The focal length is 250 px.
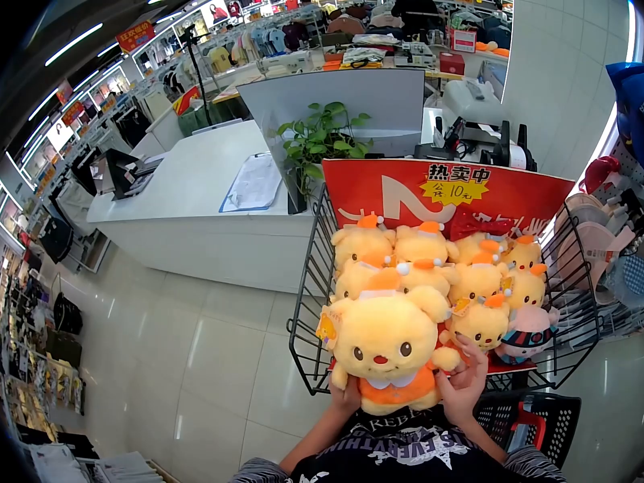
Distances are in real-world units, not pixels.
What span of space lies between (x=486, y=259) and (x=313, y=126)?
57.7cm

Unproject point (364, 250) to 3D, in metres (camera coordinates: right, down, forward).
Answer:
(0.097, 0.020, 0.567)

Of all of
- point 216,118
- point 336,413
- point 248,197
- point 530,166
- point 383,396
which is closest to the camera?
point 383,396

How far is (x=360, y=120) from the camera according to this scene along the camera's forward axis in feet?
2.038

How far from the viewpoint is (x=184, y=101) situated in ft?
7.798

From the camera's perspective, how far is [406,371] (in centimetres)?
26.2

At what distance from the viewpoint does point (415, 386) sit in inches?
10.91

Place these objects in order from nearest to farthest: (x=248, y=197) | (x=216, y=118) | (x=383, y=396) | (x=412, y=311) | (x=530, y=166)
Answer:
1. (x=412, y=311)
2. (x=383, y=396)
3. (x=530, y=166)
4. (x=248, y=197)
5. (x=216, y=118)

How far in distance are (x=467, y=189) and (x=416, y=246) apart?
0.178m

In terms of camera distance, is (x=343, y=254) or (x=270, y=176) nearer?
(x=343, y=254)

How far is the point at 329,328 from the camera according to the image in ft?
1.055

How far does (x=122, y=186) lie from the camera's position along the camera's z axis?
3.783ft

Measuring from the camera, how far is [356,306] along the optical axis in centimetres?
30.2

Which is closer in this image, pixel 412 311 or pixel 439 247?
pixel 412 311

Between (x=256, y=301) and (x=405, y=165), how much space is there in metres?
1.292

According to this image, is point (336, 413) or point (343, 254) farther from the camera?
point (343, 254)

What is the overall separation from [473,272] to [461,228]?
4.21 inches

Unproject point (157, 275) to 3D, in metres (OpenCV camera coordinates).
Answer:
(-1.476, 0.277, 1.838)

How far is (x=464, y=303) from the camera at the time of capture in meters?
0.482

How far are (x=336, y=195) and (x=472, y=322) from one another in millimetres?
427

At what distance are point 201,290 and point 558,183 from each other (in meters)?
2.009

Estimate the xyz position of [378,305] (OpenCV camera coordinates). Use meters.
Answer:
(0.065, 0.074, 0.277)

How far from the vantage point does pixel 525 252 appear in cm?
49.5
